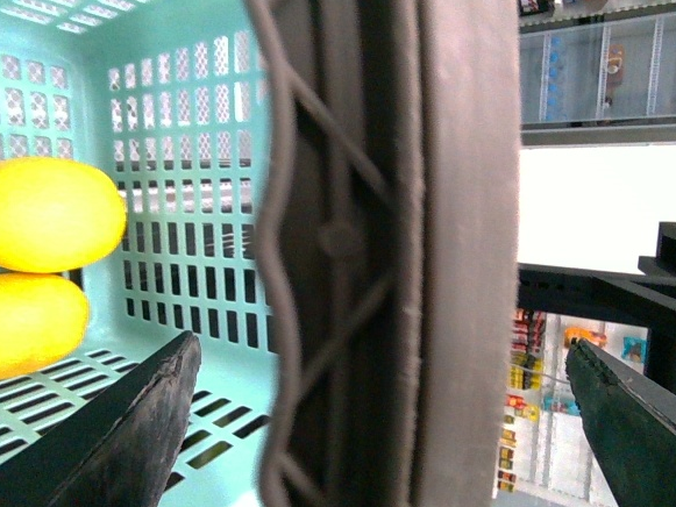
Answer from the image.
- Calculate the distance from pixel (177,123) to pixel (134,469).
(A) 259mm
(B) 126mm
(C) 88mm
(D) 181mm
- A
- Which has the larger depth value, pixel (203,307) or pixel (58,168)?
(A) pixel (203,307)
(B) pixel (58,168)
- A
- Pick the farther one: pixel (134,469) or pixel (20,27).
(A) pixel (134,469)
(B) pixel (20,27)
- B
- Tell me how far into the scene pixel (177,123) sits, measured from the camera.
(A) 296mm
(B) 646mm
(C) 1410mm
- A
- what depth is pixel (243,175) at
(A) 175mm
(B) 68mm
(C) 109mm
(D) 282mm
- D
- How far off is pixel (127,73) from whoever took this picture?
(A) 143mm
(B) 1444mm
(C) 667mm
(D) 308mm
- D
- Quick check: how far is pixel (127,73) from pixel (243,175)?
(A) 113mm
(B) 70mm
- A
- For the log: distance between pixel (58,168) and pixel (203,307)?
(A) 29mm
(B) 74mm
(C) 118mm
(D) 46mm
- C
